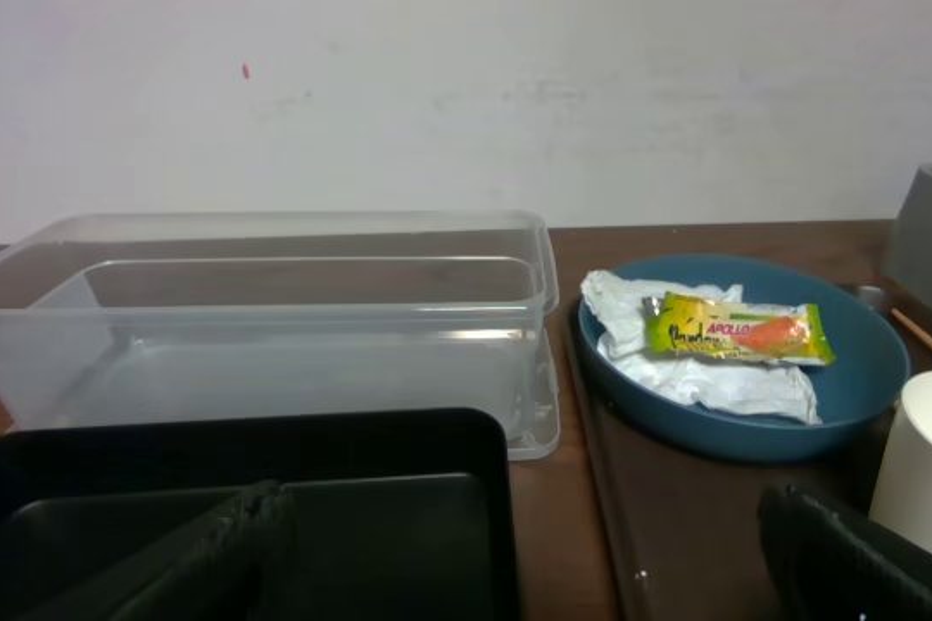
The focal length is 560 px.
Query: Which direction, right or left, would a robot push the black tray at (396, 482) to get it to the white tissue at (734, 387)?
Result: right
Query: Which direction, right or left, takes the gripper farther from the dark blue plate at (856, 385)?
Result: left
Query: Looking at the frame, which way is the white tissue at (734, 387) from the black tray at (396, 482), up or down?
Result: up
